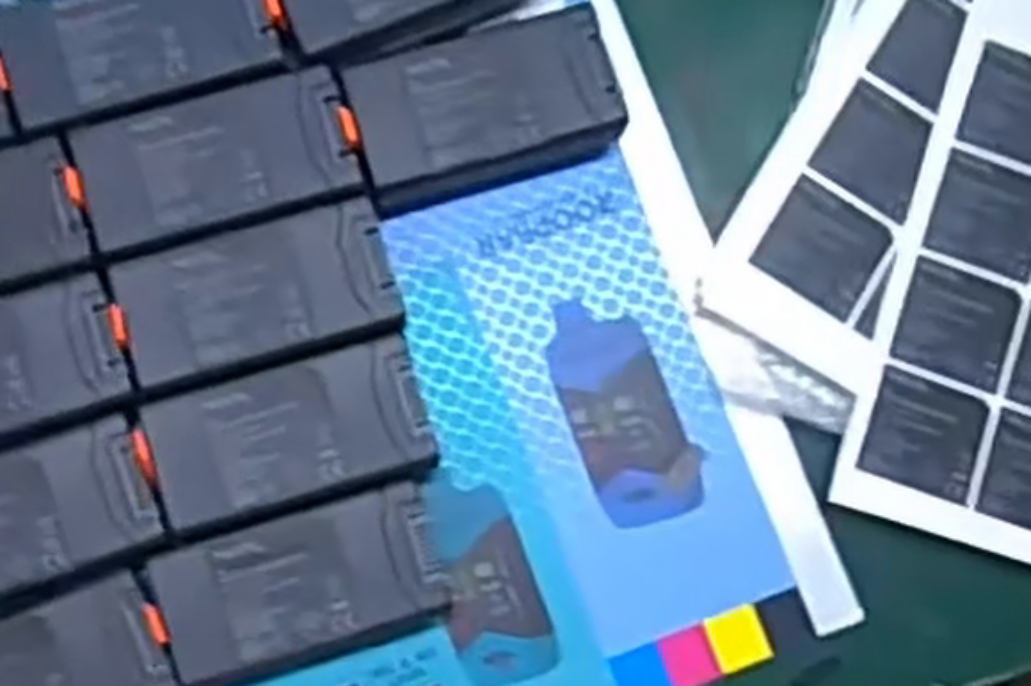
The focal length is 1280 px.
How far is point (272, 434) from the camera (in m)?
0.40
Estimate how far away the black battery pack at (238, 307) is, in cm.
42.0
